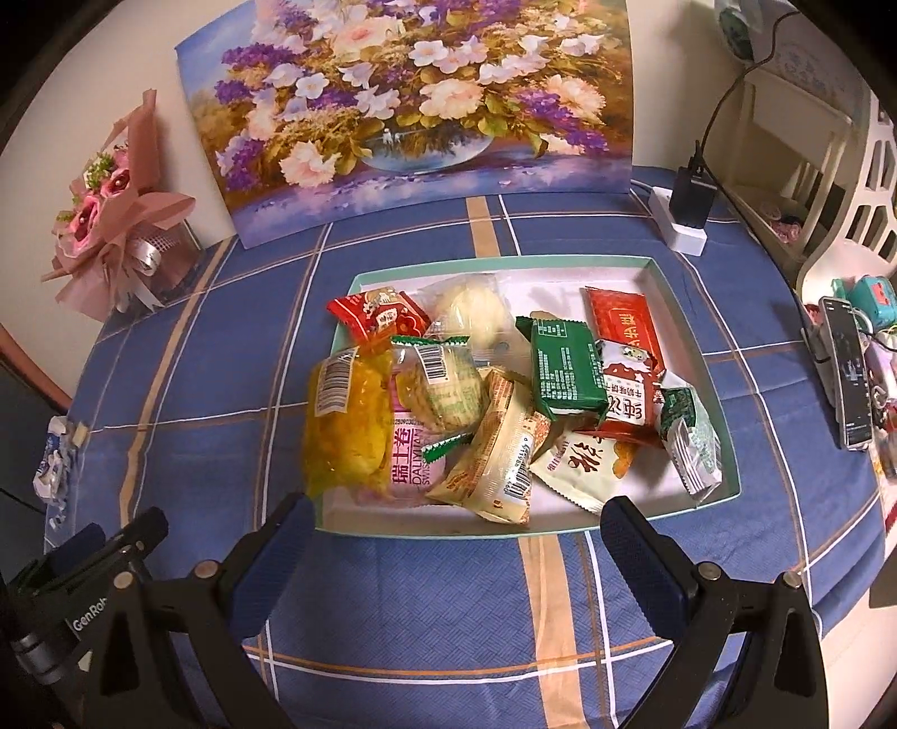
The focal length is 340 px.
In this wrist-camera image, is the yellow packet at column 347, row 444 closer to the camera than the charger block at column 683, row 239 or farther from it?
closer
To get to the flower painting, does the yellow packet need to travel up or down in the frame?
up
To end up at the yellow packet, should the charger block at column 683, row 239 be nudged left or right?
left
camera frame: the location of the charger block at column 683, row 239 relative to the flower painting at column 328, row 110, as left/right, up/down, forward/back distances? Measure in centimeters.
right: 42.6 centimeters; down: 17.5 centimeters; forward: 0.7 centimeters
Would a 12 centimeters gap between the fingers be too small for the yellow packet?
no
